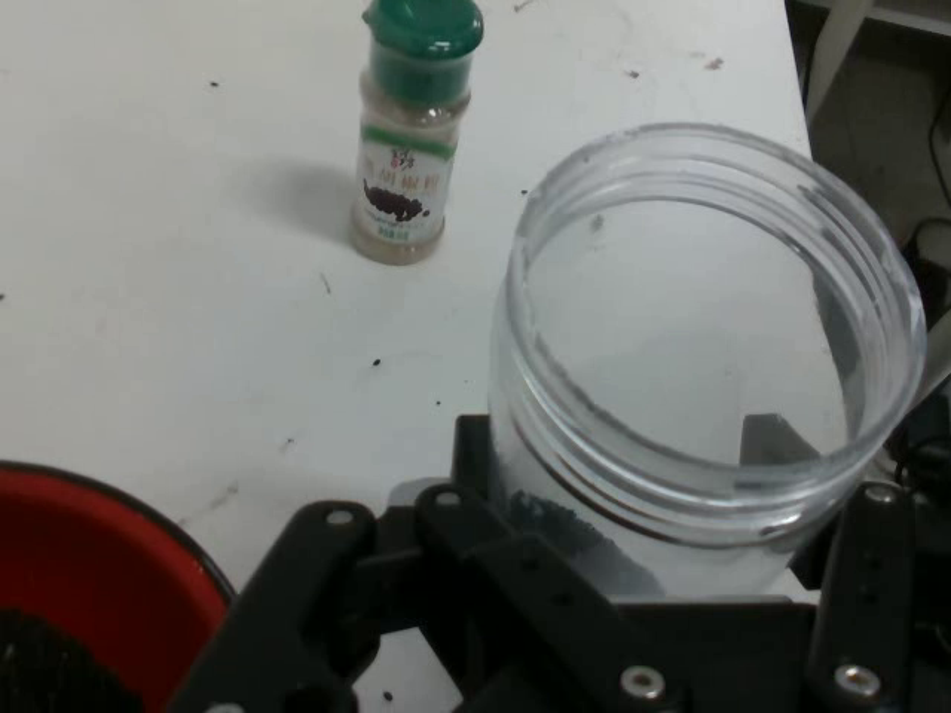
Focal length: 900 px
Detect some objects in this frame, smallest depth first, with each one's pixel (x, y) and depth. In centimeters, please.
1. red bowl: [86, 557]; 22.7 cm
2. pepper shaker bottle: [415, 91]; 29.0 cm

